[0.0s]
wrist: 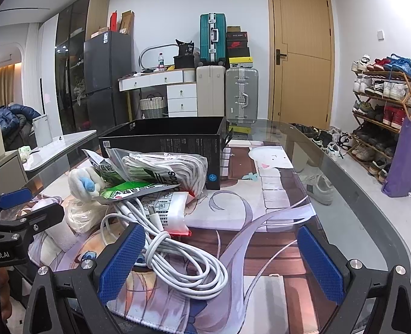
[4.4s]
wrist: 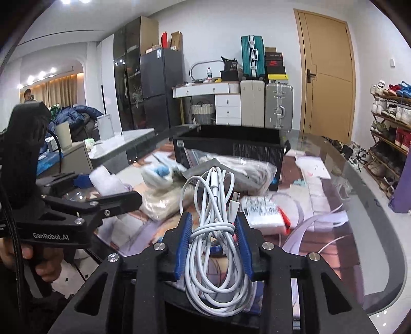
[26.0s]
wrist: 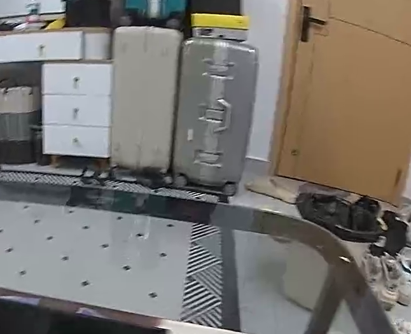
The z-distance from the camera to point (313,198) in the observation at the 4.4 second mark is 0.20m.
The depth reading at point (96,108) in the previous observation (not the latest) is 2.43m.
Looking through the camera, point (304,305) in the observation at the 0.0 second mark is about 0.09m away.
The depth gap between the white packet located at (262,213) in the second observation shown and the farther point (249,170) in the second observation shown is 0.03m.
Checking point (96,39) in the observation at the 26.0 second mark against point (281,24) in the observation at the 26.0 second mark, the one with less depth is point (96,39) in the observation at the 26.0 second mark.
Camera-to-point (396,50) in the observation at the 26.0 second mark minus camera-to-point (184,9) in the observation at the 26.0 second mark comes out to 0.39m.
